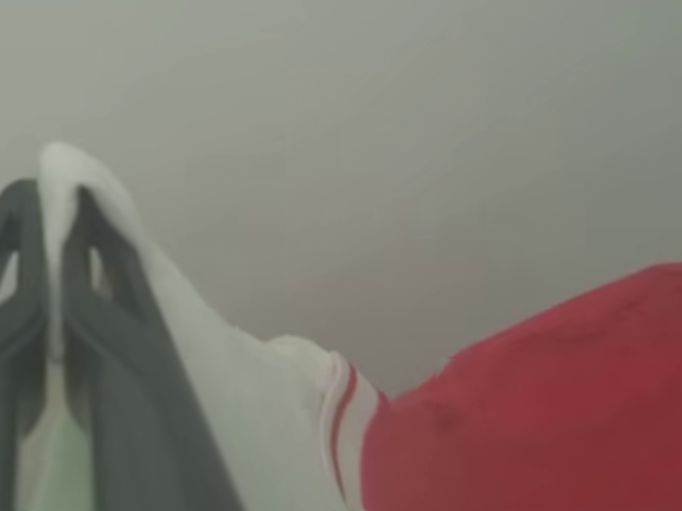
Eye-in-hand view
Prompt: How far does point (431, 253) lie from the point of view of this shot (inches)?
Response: Around 18.0 inches

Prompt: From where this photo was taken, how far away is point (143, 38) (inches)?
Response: Around 12.8 inches

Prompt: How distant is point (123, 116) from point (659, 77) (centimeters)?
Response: Around 30.5 centimeters

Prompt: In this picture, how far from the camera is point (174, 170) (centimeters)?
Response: Around 36.0 centimeters

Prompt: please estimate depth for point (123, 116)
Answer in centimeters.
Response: Around 33.5 centimeters

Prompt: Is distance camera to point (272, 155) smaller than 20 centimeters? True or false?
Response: False

